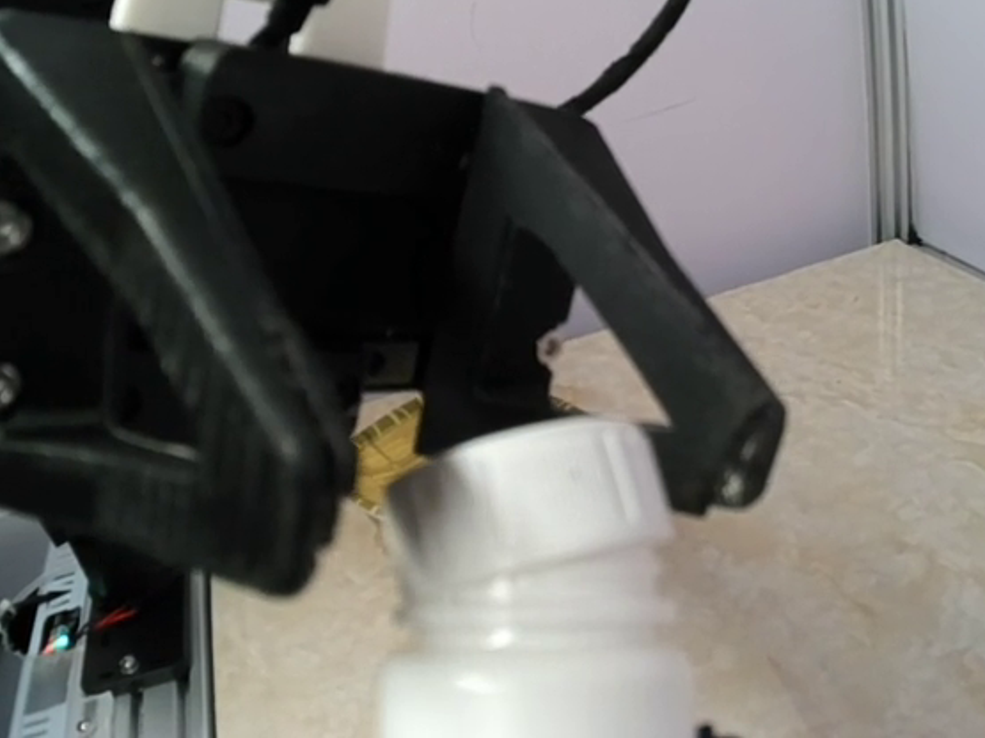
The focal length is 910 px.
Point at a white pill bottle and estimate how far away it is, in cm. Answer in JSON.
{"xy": [538, 667], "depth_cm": 7.4}
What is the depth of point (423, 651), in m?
0.079
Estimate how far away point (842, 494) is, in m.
0.563
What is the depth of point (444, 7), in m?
0.736
